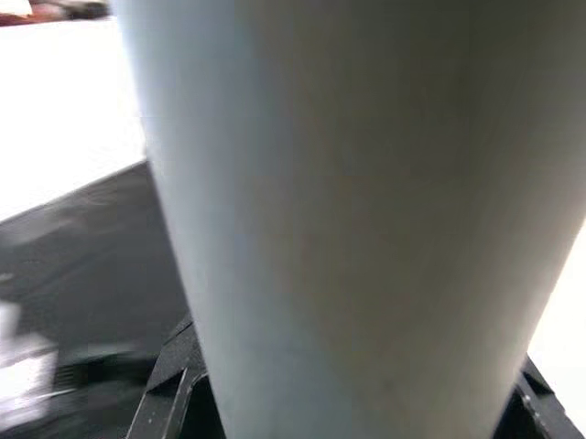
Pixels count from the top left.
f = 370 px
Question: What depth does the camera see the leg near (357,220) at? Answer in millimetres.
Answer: 45mm

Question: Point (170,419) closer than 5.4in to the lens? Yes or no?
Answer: yes

